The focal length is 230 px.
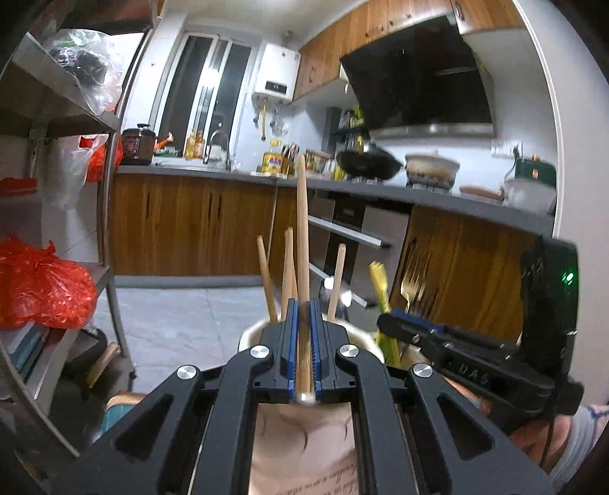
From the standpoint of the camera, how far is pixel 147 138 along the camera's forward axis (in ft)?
3.809

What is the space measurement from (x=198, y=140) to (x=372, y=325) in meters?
1.884

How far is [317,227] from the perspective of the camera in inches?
42.90

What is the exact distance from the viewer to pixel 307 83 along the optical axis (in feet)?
5.042

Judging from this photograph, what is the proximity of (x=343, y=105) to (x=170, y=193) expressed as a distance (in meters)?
1.478

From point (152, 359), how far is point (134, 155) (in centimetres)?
119.5

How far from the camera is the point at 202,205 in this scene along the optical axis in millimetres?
1342

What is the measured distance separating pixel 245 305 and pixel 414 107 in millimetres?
1551

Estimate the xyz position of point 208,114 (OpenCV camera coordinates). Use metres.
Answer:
(-0.836, -1.216, 1.734)

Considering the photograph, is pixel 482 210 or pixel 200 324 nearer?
pixel 482 210

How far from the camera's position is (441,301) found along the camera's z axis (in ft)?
1.761

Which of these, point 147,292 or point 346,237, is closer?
point 346,237

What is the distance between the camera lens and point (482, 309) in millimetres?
425

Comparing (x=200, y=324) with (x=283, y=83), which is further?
(x=283, y=83)

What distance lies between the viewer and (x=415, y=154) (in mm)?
807

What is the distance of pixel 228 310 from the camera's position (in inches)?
51.91

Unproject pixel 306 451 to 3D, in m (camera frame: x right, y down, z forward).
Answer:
(0.003, 0.109, 0.092)

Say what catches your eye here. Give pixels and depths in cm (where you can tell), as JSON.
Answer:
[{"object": "wok", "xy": [367, 162], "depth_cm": 106.2}, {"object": "cream holder", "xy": [249, 335], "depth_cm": 13.0}, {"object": "long wooden chopstick", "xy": [302, 229]}]
